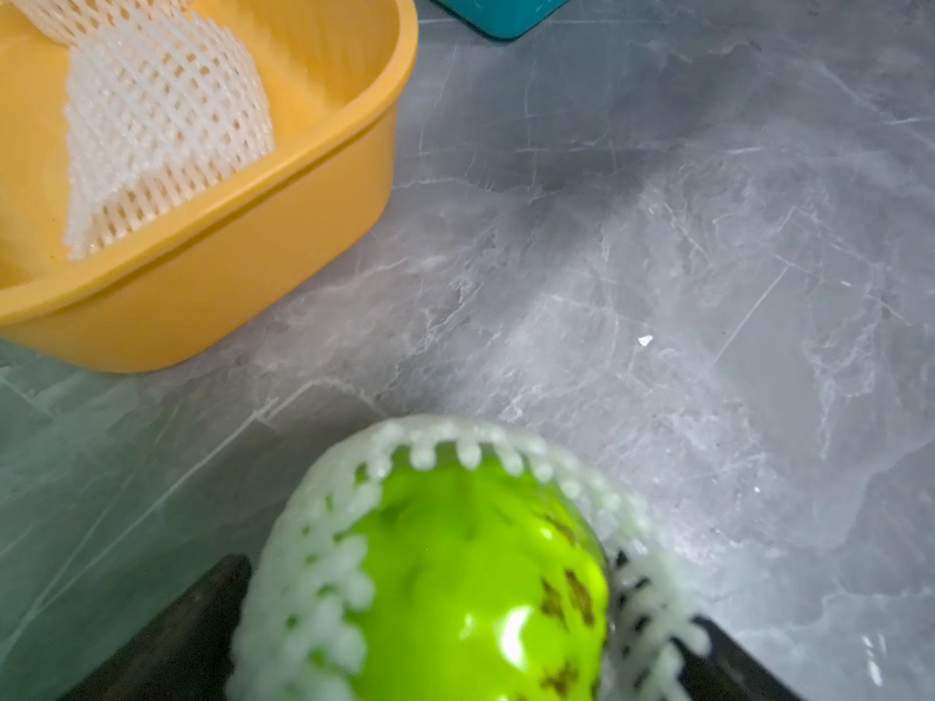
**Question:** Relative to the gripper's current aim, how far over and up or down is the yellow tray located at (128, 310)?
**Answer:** It needs 8.1cm to the left and 5.1cm up.

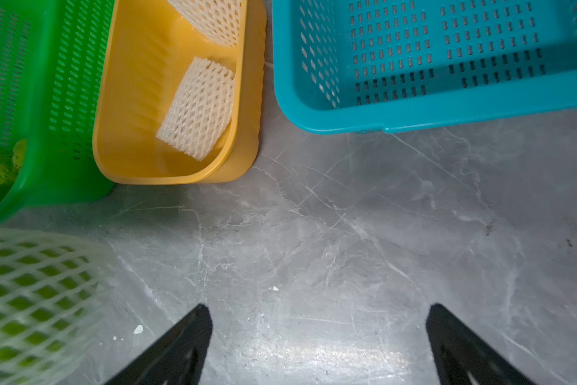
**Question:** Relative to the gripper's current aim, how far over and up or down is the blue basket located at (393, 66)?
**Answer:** It needs 8.1cm to the right and 9.4cm up.

